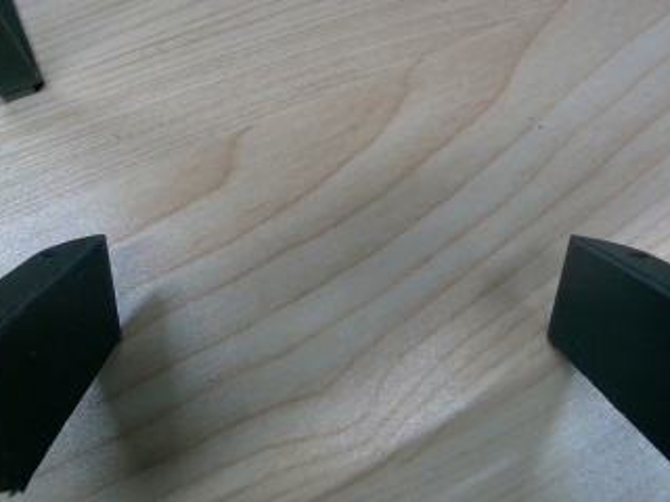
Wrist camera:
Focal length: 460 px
<question>So how far is pixel column 620, row 231 from pixel column 470, row 281? In cm, please. No need to be exact. Just the number.</question>
<answer>4</answer>
<question>what depth is pixel column 45, row 139 at
In cm, please. No need to be exact. Just the number.</question>
<answer>12</answer>
<question>Let me know the depth of pixel column 587, row 471. In cm, please. No need to be exact. Just the number.</question>
<answer>10</answer>
<question>Pixel column 470, row 281 and pixel column 21, row 459: which of them is farther from the lens?</question>
<answer>pixel column 470, row 281</answer>
